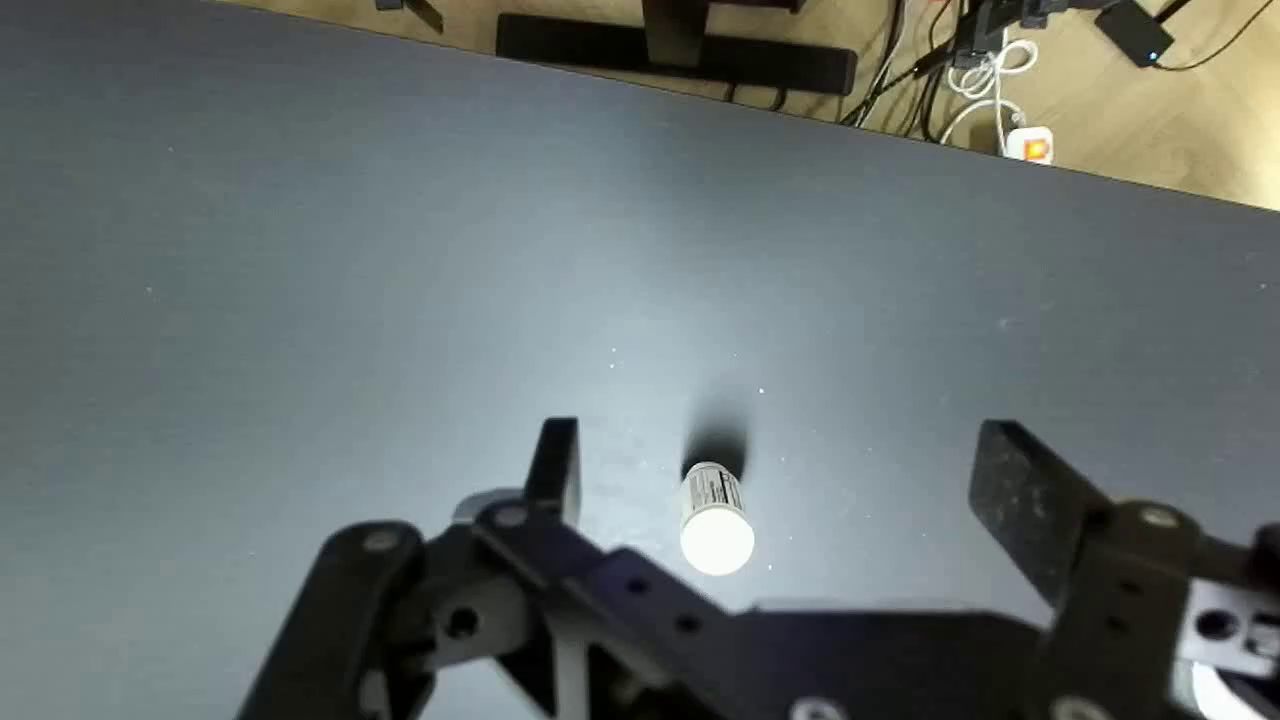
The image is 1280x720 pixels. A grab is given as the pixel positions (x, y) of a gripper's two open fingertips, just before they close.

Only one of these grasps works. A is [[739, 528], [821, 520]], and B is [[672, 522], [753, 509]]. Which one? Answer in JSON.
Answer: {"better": "B", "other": "finger_hits_object"}

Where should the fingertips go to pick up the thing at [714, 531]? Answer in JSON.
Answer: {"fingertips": [[667, 529], [760, 515]]}

